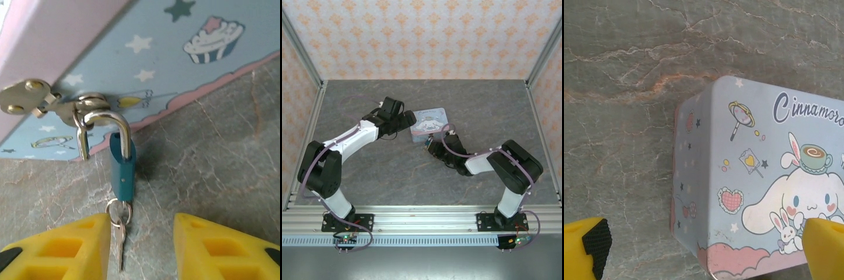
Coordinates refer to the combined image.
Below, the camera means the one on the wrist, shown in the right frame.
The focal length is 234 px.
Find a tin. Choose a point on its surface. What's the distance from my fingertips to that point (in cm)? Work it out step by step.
Where the fingertips would meet: at (705, 229), depth ≈ 9.4 cm
Tin: at (776, 177), depth ≈ 15.7 cm
Ahead = object depth - fingertip depth = 15.7 - 9.4 = 6.3 cm
Right of the fingertips ≈ 4.9 cm
Down from the fingertips ≈ -1.1 cm
Straight-line distance = √(ahead² + right² + down²) = √(6.3² + 4.9² + (-1.1)²) = 8.1 cm
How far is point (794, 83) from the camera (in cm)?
28.1
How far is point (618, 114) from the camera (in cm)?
18.9
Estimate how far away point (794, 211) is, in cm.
16.4
